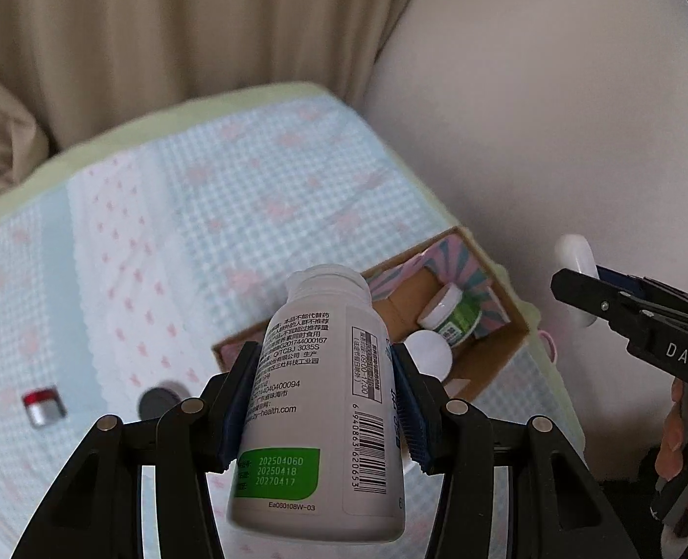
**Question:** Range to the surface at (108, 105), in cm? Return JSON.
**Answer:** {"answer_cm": 41.4}

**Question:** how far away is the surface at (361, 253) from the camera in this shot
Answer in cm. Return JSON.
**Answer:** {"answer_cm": 47.1}

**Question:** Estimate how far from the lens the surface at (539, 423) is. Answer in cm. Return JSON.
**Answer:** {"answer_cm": 6.7}

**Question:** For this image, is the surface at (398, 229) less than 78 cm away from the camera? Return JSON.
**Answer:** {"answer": true}

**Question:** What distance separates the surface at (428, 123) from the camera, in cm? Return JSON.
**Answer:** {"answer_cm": 64.7}

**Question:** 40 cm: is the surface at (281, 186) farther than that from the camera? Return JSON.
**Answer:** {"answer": true}

